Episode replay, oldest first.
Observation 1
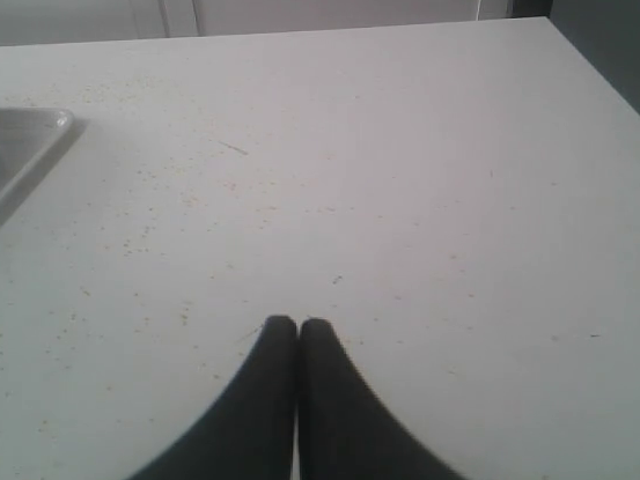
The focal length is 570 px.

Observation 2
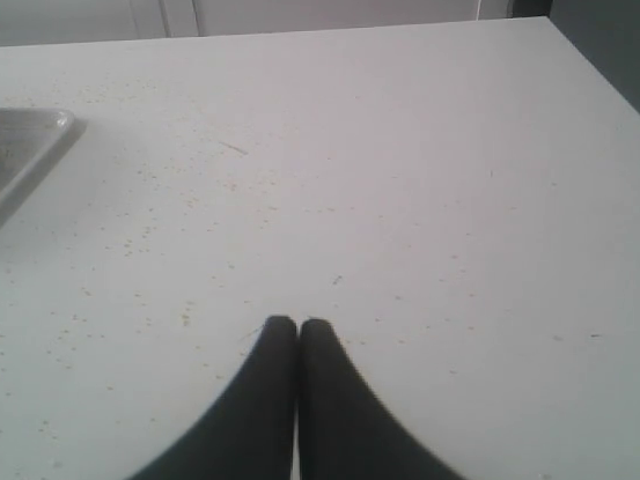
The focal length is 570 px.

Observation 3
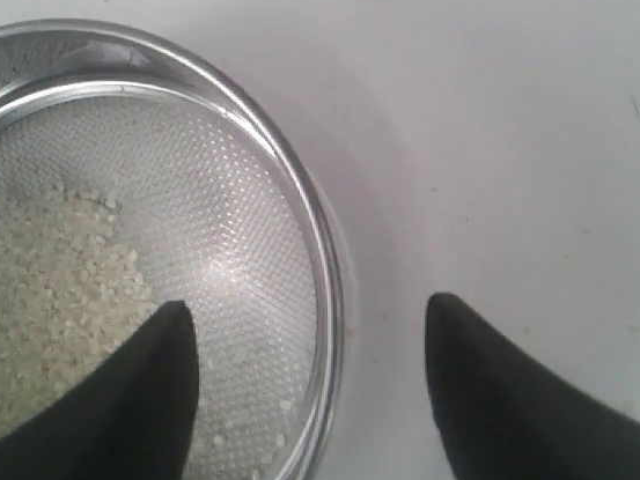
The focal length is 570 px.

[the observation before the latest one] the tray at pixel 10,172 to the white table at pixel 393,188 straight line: 0.311 m
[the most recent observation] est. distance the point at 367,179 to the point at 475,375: 0.127 m
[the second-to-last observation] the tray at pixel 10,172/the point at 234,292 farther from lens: the tray at pixel 10,172
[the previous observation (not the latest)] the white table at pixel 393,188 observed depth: 0.418 m
